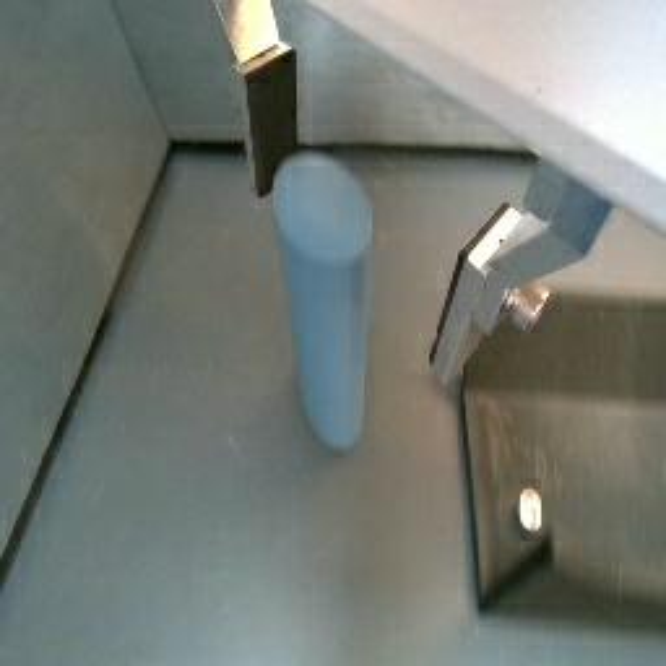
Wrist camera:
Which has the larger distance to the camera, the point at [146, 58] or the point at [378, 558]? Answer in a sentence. The farther one is the point at [146, 58].
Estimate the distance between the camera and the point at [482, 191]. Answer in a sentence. The camera is 0.279 m from the point at [482, 191].
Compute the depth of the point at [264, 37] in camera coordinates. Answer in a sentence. Its depth is about 0.138 m.
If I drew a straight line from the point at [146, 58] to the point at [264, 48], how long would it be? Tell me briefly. Roughly 0.211 m.
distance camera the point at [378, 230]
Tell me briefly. Roughly 0.267 m from the viewpoint.
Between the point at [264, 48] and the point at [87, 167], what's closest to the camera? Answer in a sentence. The point at [264, 48] is the nearer one.
